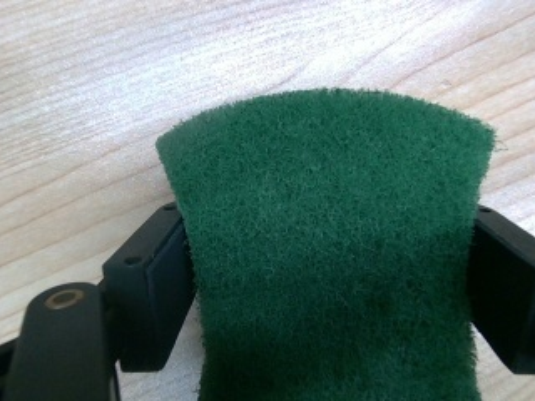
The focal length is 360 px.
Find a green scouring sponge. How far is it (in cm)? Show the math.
Pixel: (325, 179)
Endpoints: (191, 245), (467, 245)
Size in pixels = 467 - 191 = 276 px
Real size ≈ 5.7 cm
Depth = focal length * real size / size in pixels = 360 * 5.7 / 276 = 7.4 cm
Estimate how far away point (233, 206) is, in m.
0.07
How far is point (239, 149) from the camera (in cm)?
7.2
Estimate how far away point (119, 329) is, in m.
0.07
